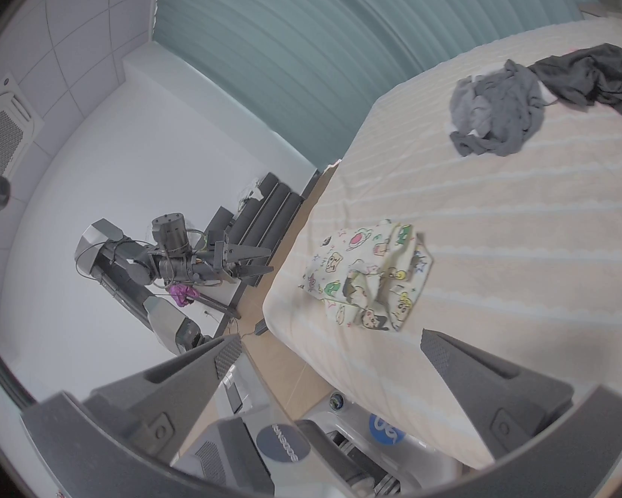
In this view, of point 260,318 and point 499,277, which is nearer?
point 499,277

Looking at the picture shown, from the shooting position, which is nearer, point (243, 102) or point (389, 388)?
point (389, 388)

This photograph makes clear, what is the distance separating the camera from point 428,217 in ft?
1.105

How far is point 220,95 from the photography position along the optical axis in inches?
67.84

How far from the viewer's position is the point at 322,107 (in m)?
1.608

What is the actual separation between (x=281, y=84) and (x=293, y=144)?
0.792m

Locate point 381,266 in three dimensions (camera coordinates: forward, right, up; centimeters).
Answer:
(32.0, 12.2, -3.1)

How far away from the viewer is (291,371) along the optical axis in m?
1.099

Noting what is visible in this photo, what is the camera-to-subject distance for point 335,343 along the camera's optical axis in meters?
0.355

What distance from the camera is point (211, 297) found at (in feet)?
6.844

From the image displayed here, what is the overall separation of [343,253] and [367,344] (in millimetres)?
197

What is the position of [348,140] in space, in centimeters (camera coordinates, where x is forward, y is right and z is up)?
(188.3, 39.3, 116.4)

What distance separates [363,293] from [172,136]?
230.8 centimetres

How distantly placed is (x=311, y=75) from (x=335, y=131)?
0.640 m

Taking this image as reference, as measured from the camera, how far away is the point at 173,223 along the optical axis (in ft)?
0.929

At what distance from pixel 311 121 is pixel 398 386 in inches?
88.08

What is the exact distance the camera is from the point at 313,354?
0.392 metres

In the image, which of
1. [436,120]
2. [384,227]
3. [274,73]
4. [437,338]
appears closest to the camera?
[437,338]

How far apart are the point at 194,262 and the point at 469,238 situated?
1.512 feet

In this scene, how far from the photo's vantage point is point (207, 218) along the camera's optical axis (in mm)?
1923

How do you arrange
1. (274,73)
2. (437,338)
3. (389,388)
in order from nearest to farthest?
(437,338) < (389,388) < (274,73)

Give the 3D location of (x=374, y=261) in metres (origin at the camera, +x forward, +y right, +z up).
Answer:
(0.341, 0.115, -0.023)

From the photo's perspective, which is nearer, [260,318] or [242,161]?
[260,318]
